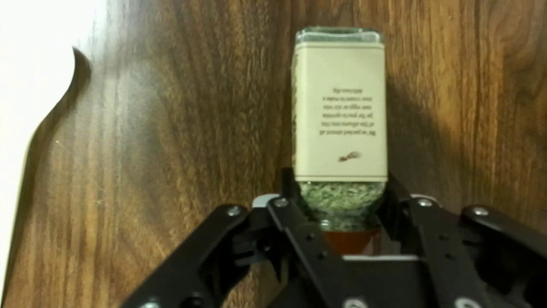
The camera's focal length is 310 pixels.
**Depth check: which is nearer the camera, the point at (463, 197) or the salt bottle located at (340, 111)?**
It looks like the salt bottle located at (340, 111) is nearer.

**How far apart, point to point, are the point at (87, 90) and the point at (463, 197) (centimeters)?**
22.8 cm or so.

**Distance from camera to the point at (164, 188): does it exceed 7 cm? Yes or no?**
yes

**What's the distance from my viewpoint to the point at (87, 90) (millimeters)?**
I'd estimate 166 mm.

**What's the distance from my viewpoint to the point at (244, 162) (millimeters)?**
Roughly 177 mm from the viewpoint.

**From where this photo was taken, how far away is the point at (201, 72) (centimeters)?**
Approximately 17.7 cm.

